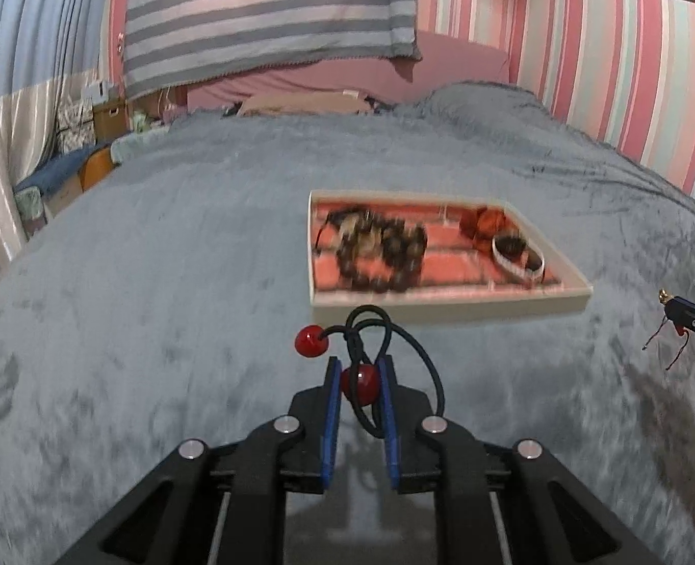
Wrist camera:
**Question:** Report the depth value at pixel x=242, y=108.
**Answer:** Its depth is about 1361 mm.

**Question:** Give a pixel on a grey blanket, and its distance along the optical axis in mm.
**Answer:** x=154, y=305, 290 mm

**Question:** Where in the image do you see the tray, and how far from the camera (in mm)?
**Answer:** x=460, y=303, 275 mm

